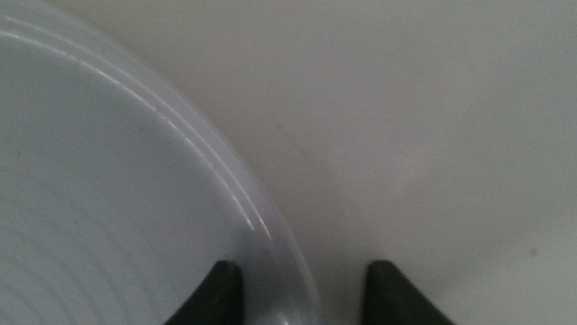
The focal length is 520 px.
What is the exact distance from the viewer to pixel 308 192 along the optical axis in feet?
0.427

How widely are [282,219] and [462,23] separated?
63 mm

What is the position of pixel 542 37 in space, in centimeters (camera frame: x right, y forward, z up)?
(5.8, 12.1, 2.8)

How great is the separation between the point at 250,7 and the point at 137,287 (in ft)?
0.253

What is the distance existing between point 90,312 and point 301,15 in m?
0.095

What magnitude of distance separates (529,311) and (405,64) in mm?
69

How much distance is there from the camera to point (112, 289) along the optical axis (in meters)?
0.136

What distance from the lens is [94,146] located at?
130 millimetres

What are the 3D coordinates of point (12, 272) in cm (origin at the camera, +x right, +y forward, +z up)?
(-7.4, 13.8, -3.0)

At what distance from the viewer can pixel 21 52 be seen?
0.127m

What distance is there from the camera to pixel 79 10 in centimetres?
12.8

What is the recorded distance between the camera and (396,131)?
0.126 metres

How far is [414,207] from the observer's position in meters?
0.129

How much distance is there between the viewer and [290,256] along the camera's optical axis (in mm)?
132

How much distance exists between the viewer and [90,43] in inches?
5.01

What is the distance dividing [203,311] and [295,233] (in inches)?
1.56

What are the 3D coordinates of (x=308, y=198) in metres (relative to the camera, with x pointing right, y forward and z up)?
(0.005, 0.130, -0.009)
